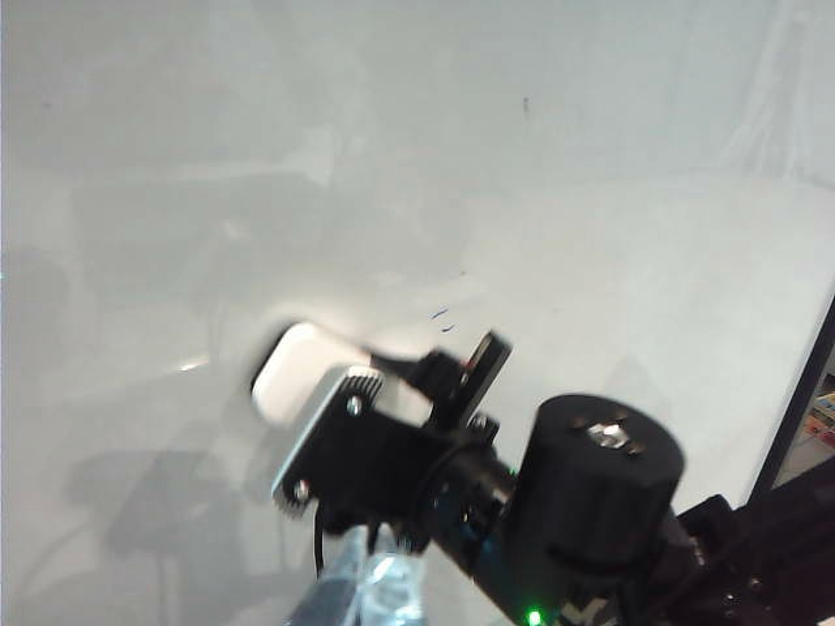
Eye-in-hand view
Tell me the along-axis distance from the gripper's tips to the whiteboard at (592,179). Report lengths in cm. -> 37.1 centimetres
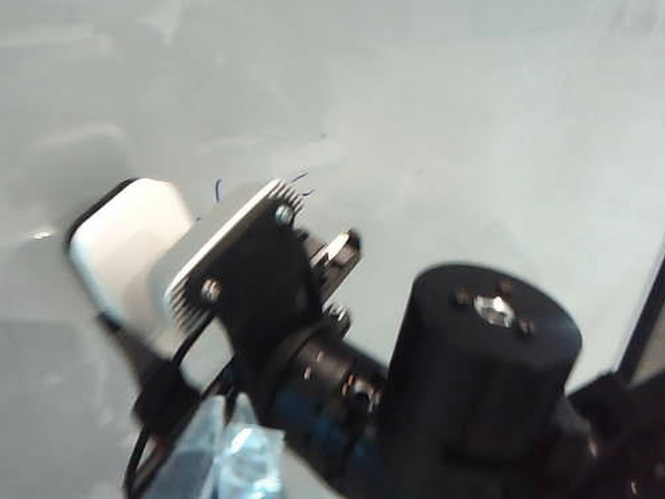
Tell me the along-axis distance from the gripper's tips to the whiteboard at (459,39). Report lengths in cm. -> 37.3 centimetres
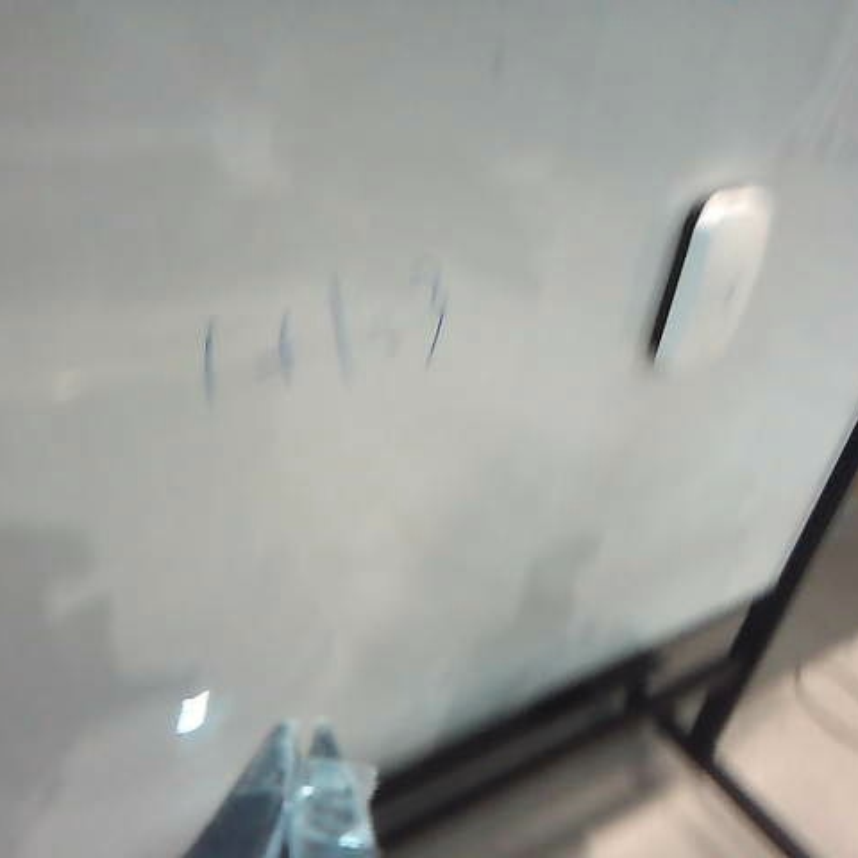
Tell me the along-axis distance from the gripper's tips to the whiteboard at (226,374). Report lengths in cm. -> 31.0 centimetres
